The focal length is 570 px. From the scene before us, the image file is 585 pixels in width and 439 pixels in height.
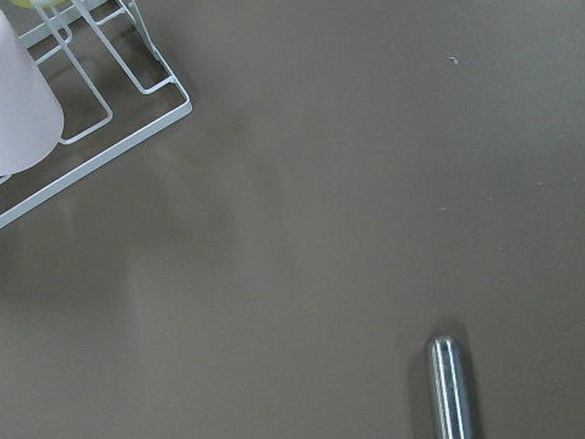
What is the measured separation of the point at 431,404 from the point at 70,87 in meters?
0.362

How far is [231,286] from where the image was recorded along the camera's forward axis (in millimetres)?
404

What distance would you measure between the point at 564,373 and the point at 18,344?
377 millimetres

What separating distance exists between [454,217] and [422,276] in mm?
51

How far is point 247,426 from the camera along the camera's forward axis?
0.374 metres

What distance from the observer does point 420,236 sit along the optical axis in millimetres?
415

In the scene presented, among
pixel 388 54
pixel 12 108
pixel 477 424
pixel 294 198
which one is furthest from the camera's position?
pixel 388 54

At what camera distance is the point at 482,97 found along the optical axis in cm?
45.0

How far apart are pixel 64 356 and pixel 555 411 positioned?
1.100 ft

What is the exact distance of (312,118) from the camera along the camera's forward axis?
17.53 inches

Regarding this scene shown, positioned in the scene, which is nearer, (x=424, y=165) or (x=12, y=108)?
(x=12, y=108)

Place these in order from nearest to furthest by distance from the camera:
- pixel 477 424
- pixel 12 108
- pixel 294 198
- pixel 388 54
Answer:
pixel 12 108
pixel 477 424
pixel 294 198
pixel 388 54

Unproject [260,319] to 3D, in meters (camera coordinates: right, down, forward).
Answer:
(-0.023, 0.071, 0.397)

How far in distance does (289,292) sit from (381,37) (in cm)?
22.0

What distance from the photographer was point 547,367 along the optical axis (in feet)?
1.268

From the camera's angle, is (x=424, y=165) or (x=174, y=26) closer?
(x=424, y=165)

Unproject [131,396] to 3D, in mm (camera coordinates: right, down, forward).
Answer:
(-110, 122, 380)

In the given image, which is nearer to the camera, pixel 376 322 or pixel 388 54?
pixel 376 322

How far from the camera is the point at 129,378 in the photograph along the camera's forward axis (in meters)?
0.384

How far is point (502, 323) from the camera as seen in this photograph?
0.396 metres

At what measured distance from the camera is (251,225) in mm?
418

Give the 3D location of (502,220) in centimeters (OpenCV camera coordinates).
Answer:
(15.1, 0.1, 41.9)

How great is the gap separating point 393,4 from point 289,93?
0.116 metres
